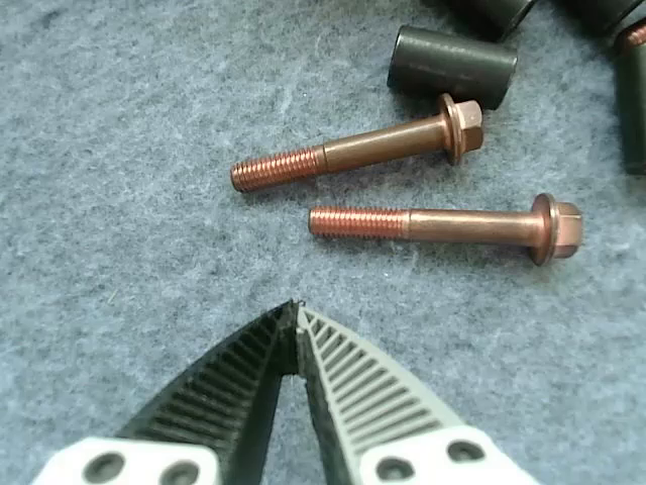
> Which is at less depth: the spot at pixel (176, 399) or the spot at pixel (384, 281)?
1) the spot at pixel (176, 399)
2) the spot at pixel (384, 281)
1
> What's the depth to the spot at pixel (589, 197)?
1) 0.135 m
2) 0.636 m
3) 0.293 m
1
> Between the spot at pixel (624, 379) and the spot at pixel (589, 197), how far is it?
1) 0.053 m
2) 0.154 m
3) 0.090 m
1
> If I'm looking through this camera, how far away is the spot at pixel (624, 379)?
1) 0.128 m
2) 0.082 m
1
